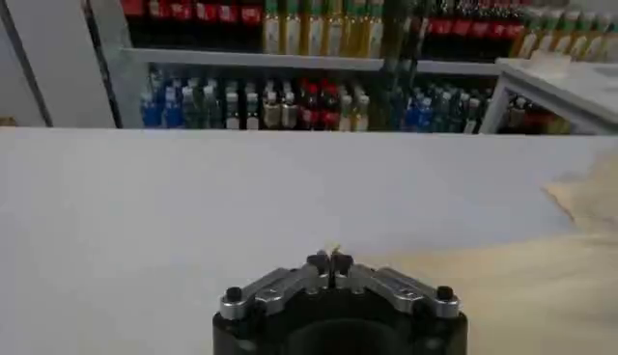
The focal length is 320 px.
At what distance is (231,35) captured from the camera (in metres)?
1.084

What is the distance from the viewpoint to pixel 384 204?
0.332 metres

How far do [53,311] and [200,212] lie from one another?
0.126m

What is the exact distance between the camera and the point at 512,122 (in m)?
1.365

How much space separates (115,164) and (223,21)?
856 millimetres

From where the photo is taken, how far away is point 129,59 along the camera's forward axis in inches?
41.48

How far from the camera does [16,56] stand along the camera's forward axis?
1518mm

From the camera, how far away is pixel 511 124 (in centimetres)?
137.3

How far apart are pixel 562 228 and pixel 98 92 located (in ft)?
6.465

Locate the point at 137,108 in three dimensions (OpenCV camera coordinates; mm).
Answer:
(-631, -268, 1159)

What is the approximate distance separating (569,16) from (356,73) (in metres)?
0.820

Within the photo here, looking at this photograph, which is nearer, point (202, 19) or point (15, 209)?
point (15, 209)

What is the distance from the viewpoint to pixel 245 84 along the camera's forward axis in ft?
4.218

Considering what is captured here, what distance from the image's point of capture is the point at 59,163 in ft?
1.133

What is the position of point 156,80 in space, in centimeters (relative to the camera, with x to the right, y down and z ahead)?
(-60.1, -39.8, 124.5)

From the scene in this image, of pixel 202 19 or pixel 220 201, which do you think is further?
pixel 202 19

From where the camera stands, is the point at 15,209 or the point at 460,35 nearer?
the point at 15,209
